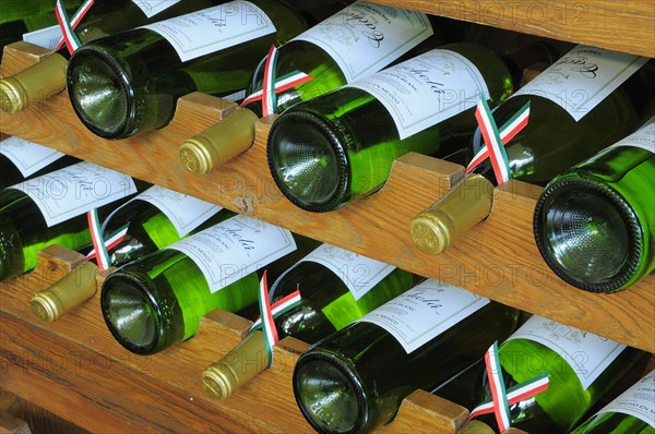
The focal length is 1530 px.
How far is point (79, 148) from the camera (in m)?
1.311
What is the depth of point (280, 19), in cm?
134.3
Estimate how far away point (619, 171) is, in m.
1.009
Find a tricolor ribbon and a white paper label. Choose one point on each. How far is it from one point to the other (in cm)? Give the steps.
Tricolor ribbon: at (270, 315), depth ~ 125.8 cm
White paper label: at (426, 89), depth ~ 115.6 cm
Gap in the image plane ~ 21.6 cm
Depth gap = 125.8 - 115.6 = 10.2 cm
Straight-line distance = sqrt(gap in the image plane**2 + depth gap**2) = sqrt(21.6**2 + 10.2**2) = 23.9 cm
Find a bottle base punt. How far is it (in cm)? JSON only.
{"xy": [587, 234], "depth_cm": 103.2}
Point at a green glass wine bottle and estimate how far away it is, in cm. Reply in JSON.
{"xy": [383, 122], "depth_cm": 114.8}
